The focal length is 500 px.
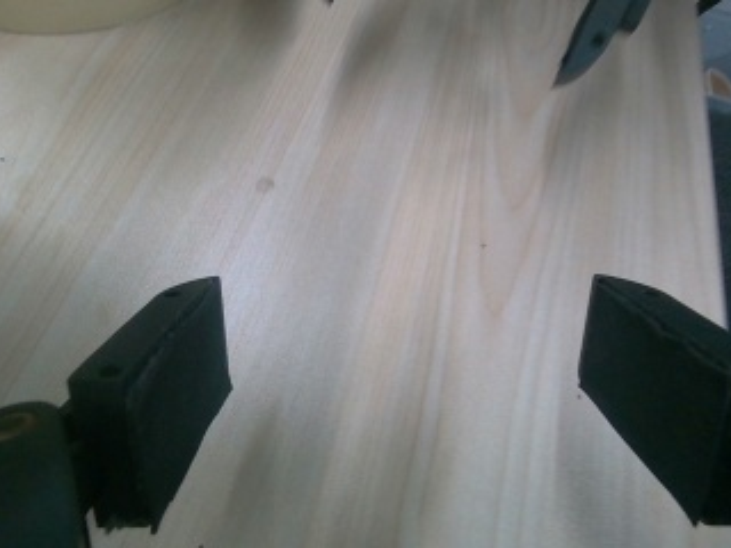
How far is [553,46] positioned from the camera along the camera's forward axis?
0.677ft

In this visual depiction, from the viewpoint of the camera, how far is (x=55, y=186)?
153mm

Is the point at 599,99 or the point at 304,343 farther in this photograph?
the point at 599,99

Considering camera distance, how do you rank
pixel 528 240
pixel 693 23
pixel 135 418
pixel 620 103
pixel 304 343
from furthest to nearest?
pixel 693 23 > pixel 620 103 > pixel 528 240 > pixel 304 343 > pixel 135 418

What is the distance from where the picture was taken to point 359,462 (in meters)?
0.127

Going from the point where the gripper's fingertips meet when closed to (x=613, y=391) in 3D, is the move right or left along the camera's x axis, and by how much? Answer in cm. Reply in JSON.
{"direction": "right", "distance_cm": 3.3}

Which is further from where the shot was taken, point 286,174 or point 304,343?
point 286,174

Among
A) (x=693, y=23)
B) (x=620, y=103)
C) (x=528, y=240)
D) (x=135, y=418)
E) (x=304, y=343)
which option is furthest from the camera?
(x=693, y=23)

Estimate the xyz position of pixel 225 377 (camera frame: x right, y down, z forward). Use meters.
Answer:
(-0.027, 0.020, 0.093)

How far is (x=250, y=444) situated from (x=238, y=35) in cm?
15.2

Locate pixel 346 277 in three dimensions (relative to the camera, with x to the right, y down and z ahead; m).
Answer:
(-0.006, 0.001, 0.150)

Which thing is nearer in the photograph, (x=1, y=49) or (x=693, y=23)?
(x=1, y=49)

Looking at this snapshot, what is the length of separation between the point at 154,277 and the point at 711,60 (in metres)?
0.982

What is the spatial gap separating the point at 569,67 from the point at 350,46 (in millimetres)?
92

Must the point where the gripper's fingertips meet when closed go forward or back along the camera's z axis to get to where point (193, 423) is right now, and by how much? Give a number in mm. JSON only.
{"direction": "back", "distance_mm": 35}

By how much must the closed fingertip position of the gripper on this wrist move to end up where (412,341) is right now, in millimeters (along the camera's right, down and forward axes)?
(6, 12, 29)

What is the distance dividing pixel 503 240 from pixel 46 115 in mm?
159

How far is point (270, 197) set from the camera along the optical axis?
16.0 cm

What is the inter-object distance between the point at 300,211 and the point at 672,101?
0.517 feet

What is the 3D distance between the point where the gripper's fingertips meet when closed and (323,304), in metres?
0.037

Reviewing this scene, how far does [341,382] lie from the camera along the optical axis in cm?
13.6

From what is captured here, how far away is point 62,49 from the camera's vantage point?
17.9 cm

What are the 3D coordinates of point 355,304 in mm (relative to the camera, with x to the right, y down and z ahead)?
(-3, 9, 146)

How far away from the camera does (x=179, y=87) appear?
0.176 meters

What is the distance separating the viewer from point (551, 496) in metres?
0.129

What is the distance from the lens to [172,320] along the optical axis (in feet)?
0.243

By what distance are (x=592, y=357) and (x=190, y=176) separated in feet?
0.425
